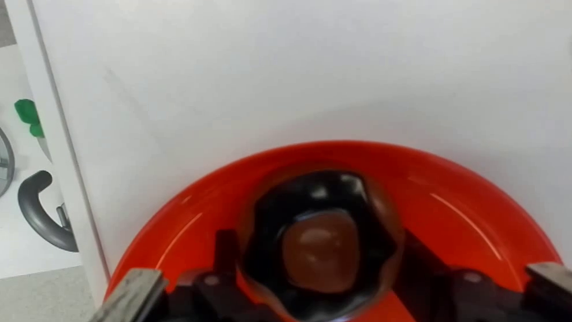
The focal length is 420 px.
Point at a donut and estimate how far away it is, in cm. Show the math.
Pixel: (322, 248)
Opposite edges: (248, 202), (393, 282)
Size in pixels = √((393 − 248)² + (282 − 202)²) = 166 px
Physical size ≈ 5.7 cm
Depth = focal length × physical size ÷ size in pixels = 420 × 5.7 ÷ 166 = 14.4 cm
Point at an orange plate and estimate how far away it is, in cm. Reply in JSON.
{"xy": [463, 211], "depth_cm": 15.8}
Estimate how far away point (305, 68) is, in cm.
16.2
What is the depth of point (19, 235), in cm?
59.7
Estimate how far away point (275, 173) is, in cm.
15.4
